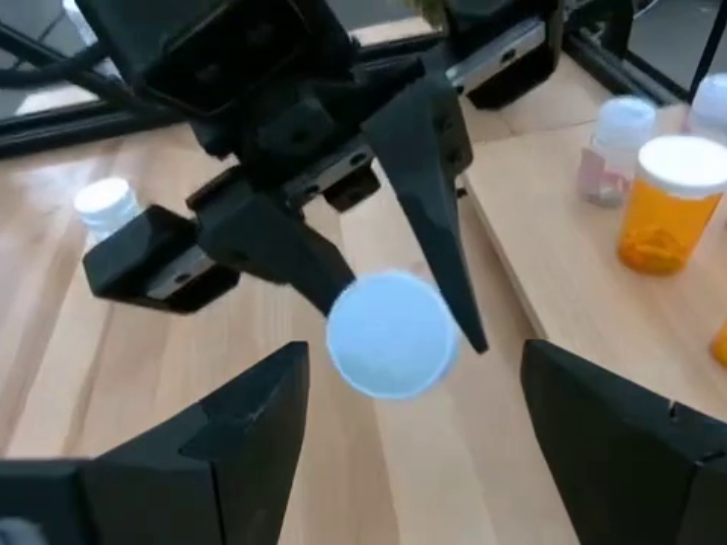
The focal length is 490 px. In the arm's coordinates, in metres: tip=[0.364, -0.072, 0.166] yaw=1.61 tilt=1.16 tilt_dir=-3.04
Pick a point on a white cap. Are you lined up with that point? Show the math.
White cap: at (390, 330)
Spot straight below the gripper: (414, 357)
Offset right in the image ~ -0.004 m
Offset up in the image ~ -0.001 m
Image right, in the arm's axes = (cos(yaw), sin(yaw)) = (cos(1.61), sin(1.61)) = (-0.039, 0.999)
Image up, in the arm's axes = (-sin(yaw), cos(yaw)) = (-0.999, -0.039)
Move = offset right * image right + offset up * image up = -0.004 * (-0.039, 0.999) + (-0.001) * (-0.999, -0.039) = (0.001, -0.004) m
New position = tip + move = (0.364, -0.072) + (0.001, -0.004) = (0.365, -0.076) m
Length of the move = sqrt(0.001**2 + (-0.004)**2) = 0.004 m
Lined up (within 0.02 m)? 0.004 < 0.02, so yes
